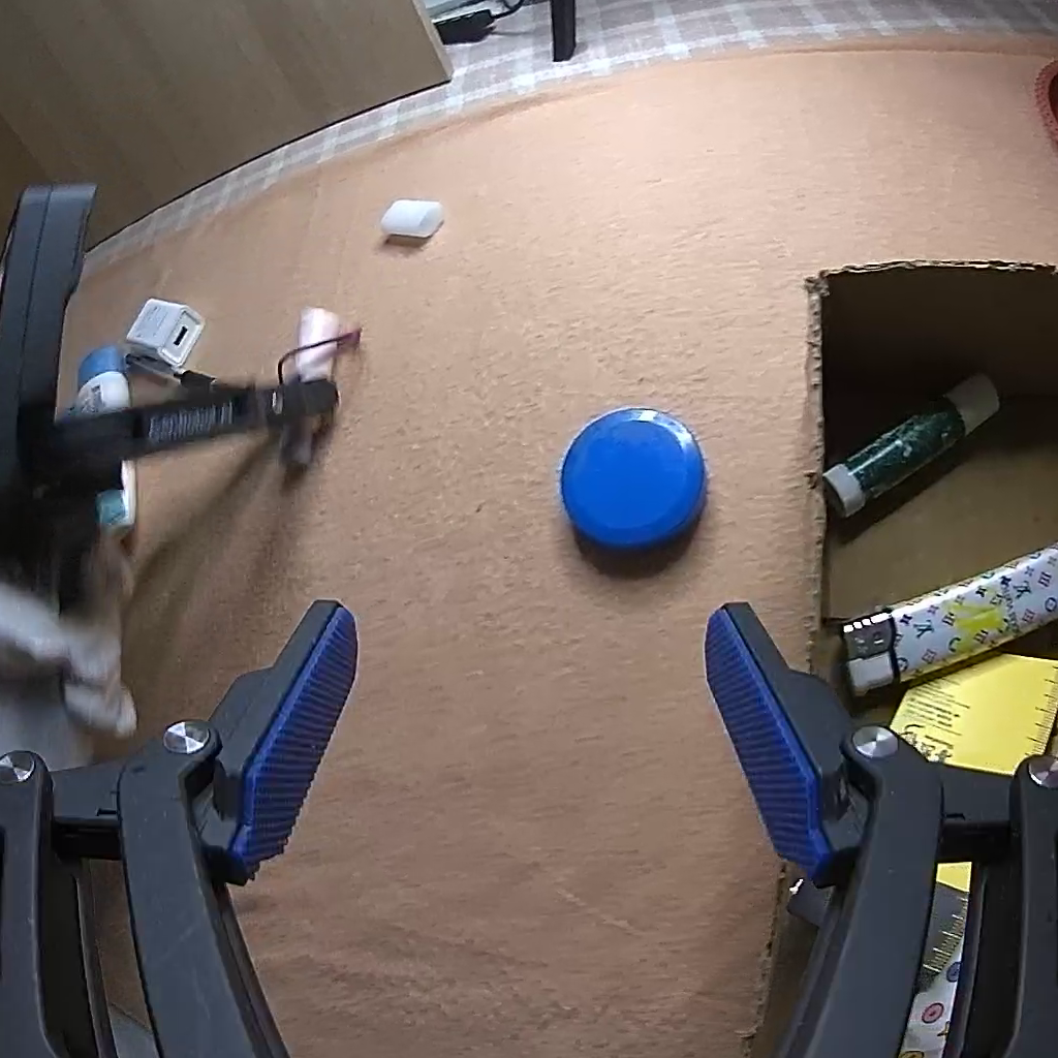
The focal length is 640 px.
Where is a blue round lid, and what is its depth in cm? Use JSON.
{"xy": [630, 477], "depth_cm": 20.4}
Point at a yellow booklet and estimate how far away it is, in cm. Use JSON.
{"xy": [987, 715], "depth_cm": 13.3}
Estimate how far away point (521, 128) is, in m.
0.32
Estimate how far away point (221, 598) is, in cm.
25.4
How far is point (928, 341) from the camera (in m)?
0.17
